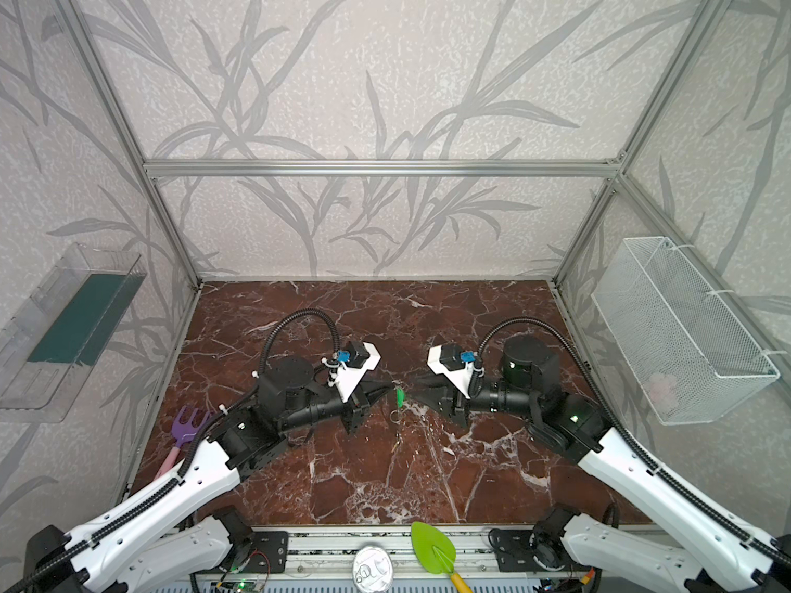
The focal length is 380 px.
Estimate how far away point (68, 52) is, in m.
0.742
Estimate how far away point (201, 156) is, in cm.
95.3
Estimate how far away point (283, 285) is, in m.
1.227
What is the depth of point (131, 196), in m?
0.951
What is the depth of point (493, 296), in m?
1.203
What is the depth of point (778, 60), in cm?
63.1
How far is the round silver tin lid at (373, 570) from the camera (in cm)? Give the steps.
Opposite edges: (353, 570), (393, 570)
Actual span ≈ 7.2 cm
Apparent span = 393 - 353 = 40 px
Distance = focal length * actual span / apparent span = 380 * 7.2 / 40 = 68.4 cm
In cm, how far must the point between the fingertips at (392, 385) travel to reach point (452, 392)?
10.8
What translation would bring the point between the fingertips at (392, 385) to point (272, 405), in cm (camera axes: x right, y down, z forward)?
-17.0, 0.0, -14.7
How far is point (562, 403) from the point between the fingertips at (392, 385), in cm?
25.6
